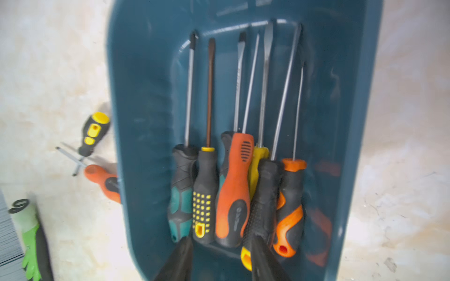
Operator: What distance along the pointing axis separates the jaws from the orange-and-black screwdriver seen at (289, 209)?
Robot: 0.04 meters
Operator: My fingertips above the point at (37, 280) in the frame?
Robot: yes
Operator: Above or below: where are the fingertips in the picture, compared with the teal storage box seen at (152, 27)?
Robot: below
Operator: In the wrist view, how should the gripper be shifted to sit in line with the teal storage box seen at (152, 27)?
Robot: left by 0.06 meters, then up by 0.11 meters
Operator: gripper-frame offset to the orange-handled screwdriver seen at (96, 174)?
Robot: left by 0.19 meters, then down by 0.05 meters, then forward by 0.13 meters
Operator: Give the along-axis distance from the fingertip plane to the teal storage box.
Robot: 0.09 meters
